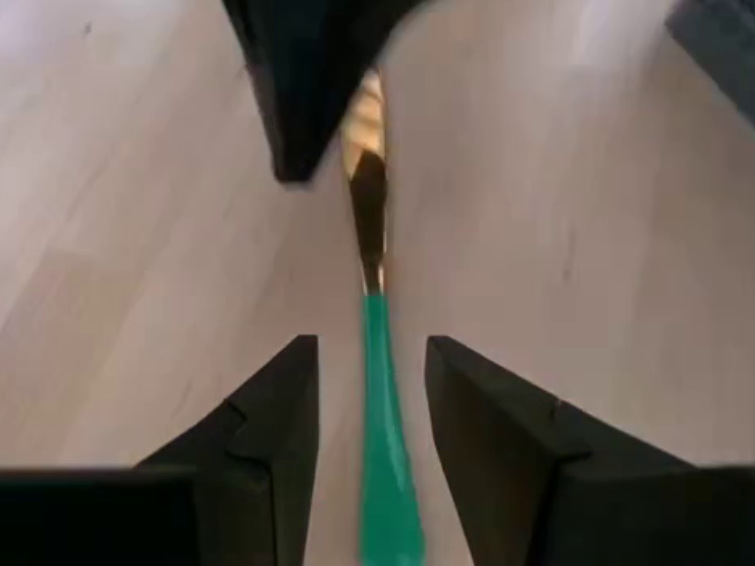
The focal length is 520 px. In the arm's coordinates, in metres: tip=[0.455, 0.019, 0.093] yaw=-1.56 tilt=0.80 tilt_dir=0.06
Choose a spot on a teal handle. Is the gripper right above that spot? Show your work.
Teal handle: at (377, 422)
Spot straight below the gripper: (363, 428)
Gap right in the picture ≈ 0.005 m
Gap up in the picture ≈ 0.003 m
Picture right, in the arm's axes = (cos(yaw), sin(yaw)) = (cos(-1.56), sin(-1.56)) = (0.011, -1.000)
Picture up, in the arm's axes = (-sin(yaw), cos(yaw)) = (1.000, 0.011)
Move = gap right * picture right + gap up * picture up = 0.005 * (0.011, -1.000) + 0.003 * (1.000, 0.011) = (0.003, -0.005) m
Target = tip + move = (0.455, 0.019) + (0.003, -0.005) = (0.458, 0.014) m
Length of the move = sqrt(0.003^2 + (-0.005)^2) = 0.006 m
Lined up (within 0.02 m)? 0.006 < 0.02, so yes
